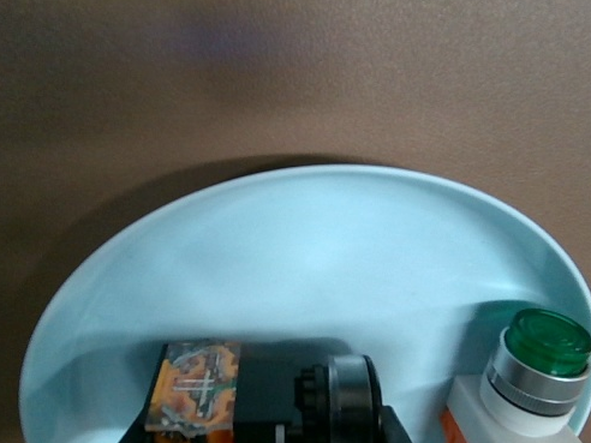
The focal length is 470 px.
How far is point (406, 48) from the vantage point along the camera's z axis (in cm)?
11.8

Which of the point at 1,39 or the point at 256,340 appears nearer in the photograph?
the point at 1,39

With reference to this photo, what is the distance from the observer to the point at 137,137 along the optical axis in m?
0.122

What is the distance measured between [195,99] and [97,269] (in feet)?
0.172

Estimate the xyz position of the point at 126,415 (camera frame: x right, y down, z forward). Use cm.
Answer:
(-5.9, 6.8, 15.8)

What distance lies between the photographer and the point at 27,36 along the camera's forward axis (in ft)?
0.363

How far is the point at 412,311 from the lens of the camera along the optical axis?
0.152m

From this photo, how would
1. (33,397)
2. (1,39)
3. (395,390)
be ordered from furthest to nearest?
(395,390) → (33,397) → (1,39)

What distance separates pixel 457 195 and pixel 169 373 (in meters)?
0.097

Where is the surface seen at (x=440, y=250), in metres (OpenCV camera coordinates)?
(0.044, 0.009, 0.142)

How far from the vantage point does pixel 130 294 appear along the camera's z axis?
138 millimetres

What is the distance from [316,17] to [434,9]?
2.9 centimetres

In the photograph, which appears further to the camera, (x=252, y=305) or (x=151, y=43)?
(x=252, y=305)

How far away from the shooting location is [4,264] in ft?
0.444

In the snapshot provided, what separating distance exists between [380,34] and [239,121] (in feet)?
0.135

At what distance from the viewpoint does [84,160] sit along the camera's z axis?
124 millimetres

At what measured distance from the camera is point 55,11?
109 millimetres

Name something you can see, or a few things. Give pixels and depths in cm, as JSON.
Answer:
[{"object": "pale blue plate", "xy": [308, 256], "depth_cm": 13.9}, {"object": "white-and-green component", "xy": [530, 387], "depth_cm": 13.6}, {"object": "orange switch", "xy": [261, 406], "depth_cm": 12.6}]
